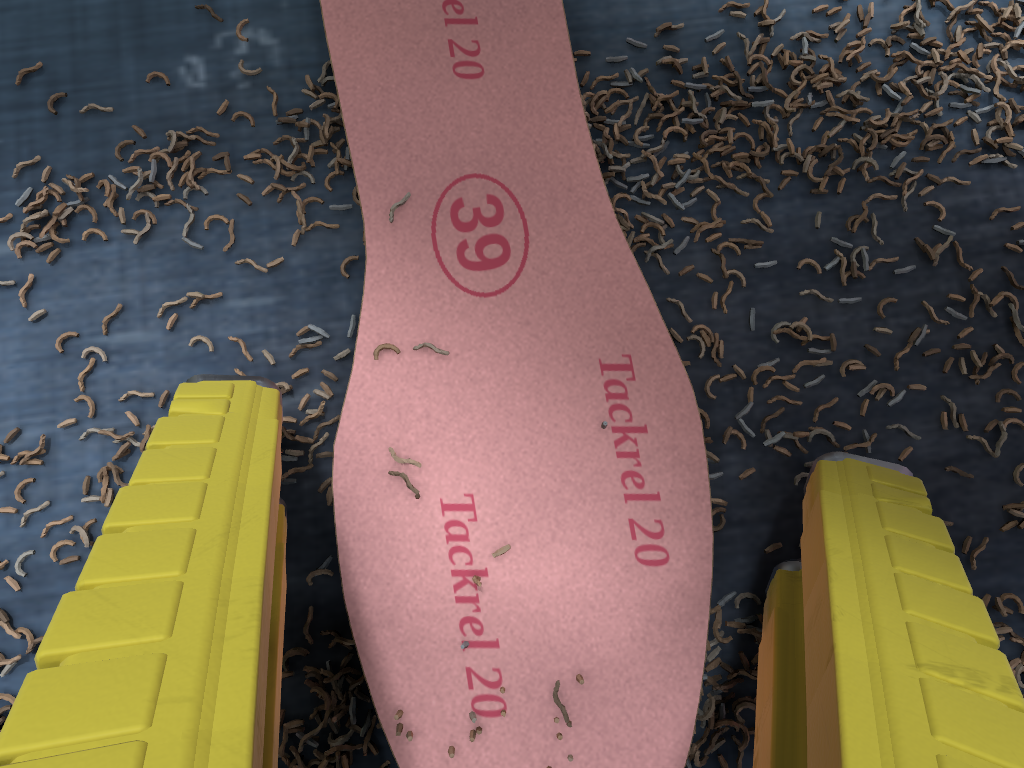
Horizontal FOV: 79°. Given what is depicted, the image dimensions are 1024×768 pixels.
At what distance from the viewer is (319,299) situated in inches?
6.44

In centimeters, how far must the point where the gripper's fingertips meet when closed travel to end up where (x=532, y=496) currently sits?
0.5

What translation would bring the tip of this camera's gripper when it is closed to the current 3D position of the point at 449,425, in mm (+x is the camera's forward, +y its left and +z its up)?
(7, 21, 16)

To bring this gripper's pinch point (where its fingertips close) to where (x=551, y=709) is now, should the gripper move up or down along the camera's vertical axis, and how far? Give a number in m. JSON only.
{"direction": "down", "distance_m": 0.049}

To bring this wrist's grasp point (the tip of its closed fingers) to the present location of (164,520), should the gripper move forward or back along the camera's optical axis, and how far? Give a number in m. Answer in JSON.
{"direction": "back", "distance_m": 0.056}

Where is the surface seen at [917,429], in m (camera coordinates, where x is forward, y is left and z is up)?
(0.161, -0.106, -0.012)

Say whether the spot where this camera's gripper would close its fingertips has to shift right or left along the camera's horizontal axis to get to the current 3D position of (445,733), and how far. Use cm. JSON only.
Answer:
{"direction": "left", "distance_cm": 2.1}

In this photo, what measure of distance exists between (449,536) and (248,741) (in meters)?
0.087

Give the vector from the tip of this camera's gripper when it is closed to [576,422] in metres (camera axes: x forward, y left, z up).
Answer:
(0.007, -0.010, 0.017)

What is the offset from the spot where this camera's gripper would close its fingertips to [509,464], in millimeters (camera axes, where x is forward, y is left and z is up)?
(6, 6, 7)

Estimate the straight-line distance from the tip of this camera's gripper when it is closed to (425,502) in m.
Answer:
0.027

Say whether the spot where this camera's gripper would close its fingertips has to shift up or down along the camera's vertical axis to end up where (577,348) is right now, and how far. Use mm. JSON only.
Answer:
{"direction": "up", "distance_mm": 35}

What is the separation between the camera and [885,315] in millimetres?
165

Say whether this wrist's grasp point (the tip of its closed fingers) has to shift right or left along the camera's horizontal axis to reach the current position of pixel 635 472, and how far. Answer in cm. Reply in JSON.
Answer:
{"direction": "right", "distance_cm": 2.4}

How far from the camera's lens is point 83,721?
60mm

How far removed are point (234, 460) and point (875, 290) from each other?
161 millimetres

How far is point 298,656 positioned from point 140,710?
98 mm

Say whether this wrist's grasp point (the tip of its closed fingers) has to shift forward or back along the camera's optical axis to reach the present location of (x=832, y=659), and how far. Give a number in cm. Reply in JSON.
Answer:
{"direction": "back", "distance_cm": 6.2}

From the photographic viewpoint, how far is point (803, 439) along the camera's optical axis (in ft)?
0.527

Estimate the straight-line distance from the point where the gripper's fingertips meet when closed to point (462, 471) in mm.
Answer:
19
